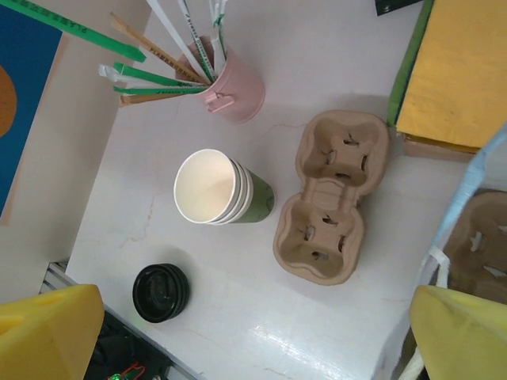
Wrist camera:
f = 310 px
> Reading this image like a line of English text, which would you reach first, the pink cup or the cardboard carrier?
the pink cup
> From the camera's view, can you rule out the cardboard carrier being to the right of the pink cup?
no
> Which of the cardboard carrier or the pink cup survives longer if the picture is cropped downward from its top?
the cardboard carrier
